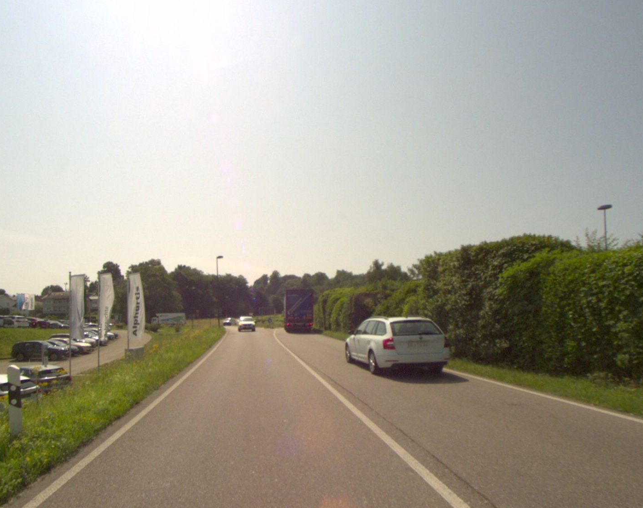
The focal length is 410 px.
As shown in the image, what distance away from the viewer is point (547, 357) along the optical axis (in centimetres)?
980

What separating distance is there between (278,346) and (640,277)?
15.9 m

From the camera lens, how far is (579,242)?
35.3 feet

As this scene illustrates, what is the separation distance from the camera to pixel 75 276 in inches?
814

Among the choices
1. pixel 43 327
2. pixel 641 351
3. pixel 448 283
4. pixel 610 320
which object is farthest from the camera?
pixel 43 327

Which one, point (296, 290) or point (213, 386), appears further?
point (296, 290)

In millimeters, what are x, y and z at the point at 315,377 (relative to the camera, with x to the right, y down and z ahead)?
(-215, 3268, 10668)

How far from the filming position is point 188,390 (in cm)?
900

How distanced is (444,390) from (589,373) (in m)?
2.79

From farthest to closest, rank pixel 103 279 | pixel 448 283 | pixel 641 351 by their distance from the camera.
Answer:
pixel 103 279 > pixel 448 283 > pixel 641 351

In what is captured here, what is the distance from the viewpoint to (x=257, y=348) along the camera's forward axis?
1997 centimetres

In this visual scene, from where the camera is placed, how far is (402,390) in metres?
8.85

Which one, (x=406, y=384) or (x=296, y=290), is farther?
(x=296, y=290)

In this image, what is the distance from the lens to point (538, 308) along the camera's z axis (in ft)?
33.2

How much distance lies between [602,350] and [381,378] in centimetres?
418

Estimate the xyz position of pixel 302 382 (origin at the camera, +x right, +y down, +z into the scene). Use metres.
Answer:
(-0.53, 3.16, 9.89)

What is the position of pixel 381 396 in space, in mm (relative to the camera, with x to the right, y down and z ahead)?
(1146, 2859, 8213)

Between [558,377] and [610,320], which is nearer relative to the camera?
[610,320]

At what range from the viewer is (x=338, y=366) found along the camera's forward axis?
12820mm

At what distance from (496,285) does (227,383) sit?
24.2ft

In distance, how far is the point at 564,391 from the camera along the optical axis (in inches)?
326

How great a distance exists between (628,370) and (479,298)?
14.4 feet

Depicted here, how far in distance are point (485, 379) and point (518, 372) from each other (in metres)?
1.06
